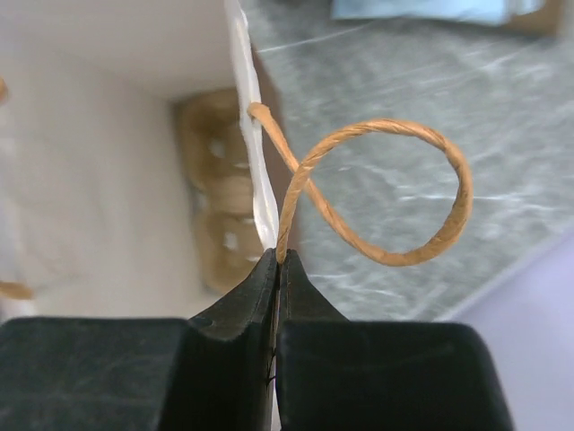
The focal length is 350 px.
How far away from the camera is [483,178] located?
1.544ft

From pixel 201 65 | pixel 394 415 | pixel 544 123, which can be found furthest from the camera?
pixel 544 123

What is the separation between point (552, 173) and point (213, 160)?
0.474 meters

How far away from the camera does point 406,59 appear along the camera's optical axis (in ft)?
1.404

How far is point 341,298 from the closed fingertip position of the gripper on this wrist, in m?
0.347

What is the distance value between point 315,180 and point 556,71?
13.76 inches

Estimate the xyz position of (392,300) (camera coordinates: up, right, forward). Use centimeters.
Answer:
(-12.0, 13.7, 48.7)

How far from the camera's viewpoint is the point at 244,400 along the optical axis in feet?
0.206

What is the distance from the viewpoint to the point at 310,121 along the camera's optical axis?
1.398 ft

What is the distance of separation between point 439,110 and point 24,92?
1.415 ft

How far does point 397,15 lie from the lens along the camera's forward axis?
390 millimetres

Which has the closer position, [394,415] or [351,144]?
[394,415]

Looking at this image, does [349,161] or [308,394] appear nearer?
[308,394]

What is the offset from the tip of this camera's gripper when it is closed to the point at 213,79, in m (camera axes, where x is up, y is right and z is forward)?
(0.103, -0.046, 0.073)

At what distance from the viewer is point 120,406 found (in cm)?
2.9

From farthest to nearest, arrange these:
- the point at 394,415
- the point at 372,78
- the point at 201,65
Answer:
the point at 372,78 → the point at 201,65 → the point at 394,415

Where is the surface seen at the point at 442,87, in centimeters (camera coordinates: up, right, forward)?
(15.9, 18.7, 44.0)

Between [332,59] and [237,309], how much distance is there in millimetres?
394

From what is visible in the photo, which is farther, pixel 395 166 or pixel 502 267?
pixel 502 267

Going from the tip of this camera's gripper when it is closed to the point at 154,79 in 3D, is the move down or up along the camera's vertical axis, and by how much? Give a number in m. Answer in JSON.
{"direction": "up", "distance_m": 0.098}

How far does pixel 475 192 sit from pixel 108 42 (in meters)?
0.457

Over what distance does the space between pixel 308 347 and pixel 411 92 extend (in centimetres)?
45.9

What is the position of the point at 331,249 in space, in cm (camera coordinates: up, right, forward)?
(-4.6, 4.9, 46.0)

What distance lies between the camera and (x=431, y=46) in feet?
1.406

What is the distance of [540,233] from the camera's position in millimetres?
499

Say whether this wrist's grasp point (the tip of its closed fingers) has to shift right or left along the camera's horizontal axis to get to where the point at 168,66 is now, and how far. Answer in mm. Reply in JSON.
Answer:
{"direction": "left", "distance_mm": 65}

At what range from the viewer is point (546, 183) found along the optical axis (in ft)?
1.592
